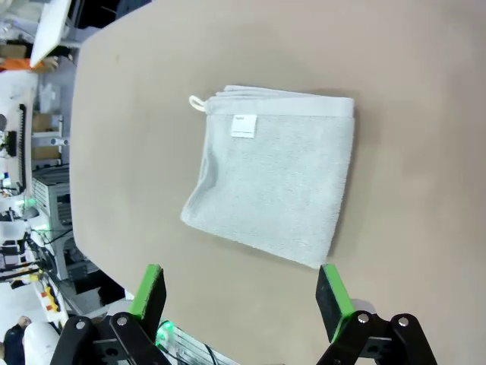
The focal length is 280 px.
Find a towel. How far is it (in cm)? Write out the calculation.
Pixel: (273, 179)
Edge pixels: (256, 248), (275, 90)
Apparent size = √((275 - 256)² + (248 - 90)²) = 159 px
True size ≈ 18.1 cm
Distance = focal length × true size / apparent size = 280 × 18.1 / 159 = 31.9 cm
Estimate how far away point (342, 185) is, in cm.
25.8
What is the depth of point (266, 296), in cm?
33.6
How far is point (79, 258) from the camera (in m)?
1.530
